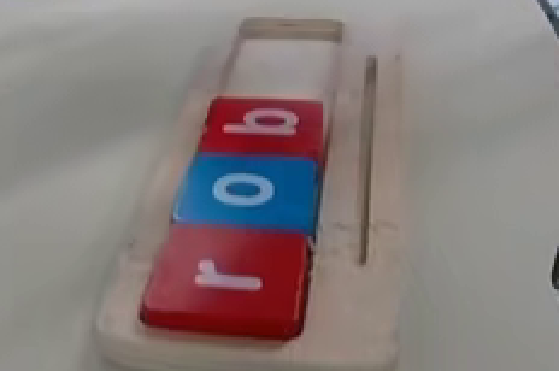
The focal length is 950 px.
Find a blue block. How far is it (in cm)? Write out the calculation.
Position in the image: (230, 191)
Opposite edges: (184, 184), (316, 197)
Size in pixels = sqrt((316 - 184)**2 + (197 - 184)**2) = 133 px
True size ~ 3.0 cm
Depth = focal length * true size / size in pixels = 950 * 3.0 / 133 = 21.4 cm
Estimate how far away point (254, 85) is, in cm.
27.2
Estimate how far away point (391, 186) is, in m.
0.220
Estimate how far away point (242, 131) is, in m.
0.238
